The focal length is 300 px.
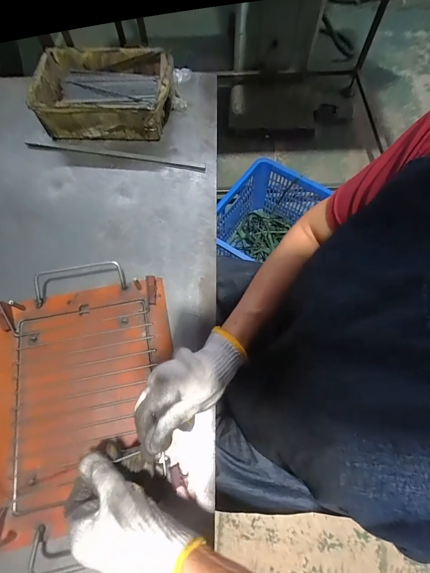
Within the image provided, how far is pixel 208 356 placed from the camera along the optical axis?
0.34 metres

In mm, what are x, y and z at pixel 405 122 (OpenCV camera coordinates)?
(936, -805, 1469)

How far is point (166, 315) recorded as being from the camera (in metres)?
0.46

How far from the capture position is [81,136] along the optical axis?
58.7 cm

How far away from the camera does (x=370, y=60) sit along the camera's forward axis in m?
1.31

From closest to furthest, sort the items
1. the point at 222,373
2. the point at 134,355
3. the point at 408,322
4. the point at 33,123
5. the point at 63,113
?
1. the point at 408,322
2. the point at 222,373
3. the point at 134,355
4. the point at 63,113
5. the point at 33,123

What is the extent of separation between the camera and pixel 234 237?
1.28 m

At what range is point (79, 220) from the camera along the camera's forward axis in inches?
20.58

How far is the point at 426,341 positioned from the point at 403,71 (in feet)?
6.12

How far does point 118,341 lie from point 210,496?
240 millimetres

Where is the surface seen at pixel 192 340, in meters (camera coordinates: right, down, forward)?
(-0.034, 0.082, 0.452)

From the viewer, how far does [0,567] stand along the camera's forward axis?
34.1cm

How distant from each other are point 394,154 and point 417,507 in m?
0.26

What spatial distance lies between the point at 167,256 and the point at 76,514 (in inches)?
13.81

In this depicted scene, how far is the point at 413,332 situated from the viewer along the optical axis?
0.20 metres

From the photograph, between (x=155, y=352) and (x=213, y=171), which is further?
(x=213, y=171)

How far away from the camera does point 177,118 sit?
626 millimetres

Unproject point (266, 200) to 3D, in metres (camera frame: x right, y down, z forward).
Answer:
(0.216, -0.362, 1.258)

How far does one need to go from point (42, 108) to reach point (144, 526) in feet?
2.08

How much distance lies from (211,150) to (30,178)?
0.34 m

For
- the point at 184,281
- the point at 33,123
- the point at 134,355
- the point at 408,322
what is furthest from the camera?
the point at 33,123

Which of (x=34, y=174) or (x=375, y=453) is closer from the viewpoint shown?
(x=375, y=453)

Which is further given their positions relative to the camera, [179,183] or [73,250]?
[179,183]
